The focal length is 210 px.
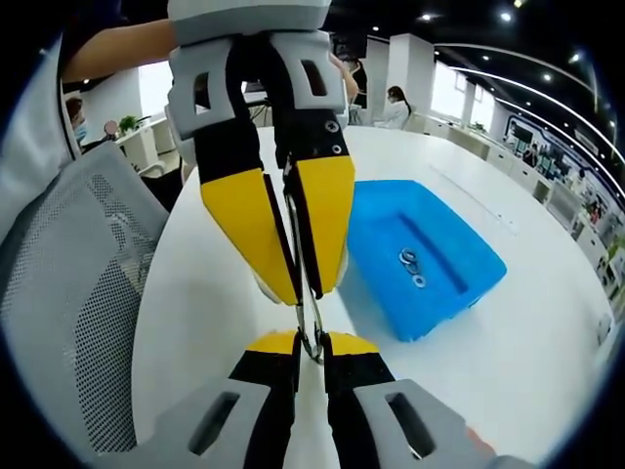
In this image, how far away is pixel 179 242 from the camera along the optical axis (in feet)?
0.696

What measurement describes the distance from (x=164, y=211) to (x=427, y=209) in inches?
14.55

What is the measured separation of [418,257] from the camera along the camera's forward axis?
0.207 m

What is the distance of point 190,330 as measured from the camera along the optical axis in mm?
136

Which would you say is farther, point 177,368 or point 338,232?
point 177,368

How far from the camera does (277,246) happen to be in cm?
6.3

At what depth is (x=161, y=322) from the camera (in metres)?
0.135

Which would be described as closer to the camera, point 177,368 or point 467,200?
point 177,368

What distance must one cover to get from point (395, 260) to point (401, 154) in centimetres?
42.2

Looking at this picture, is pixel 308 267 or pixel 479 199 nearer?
pixel 308 267

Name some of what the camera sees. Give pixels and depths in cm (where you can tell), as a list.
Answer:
- blue container (443,298): 16.8 cm
- thin metal tweezers (308,294)

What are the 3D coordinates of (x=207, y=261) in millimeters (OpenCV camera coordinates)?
(-112, 23, 195)

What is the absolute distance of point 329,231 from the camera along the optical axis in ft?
0.224

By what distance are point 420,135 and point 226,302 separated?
1.069 m

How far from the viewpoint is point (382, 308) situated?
163mm

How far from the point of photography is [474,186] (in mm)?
406

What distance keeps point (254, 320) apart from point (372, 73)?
4.790 meters

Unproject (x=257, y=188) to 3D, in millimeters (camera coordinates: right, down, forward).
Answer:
(-18, -16, 61)
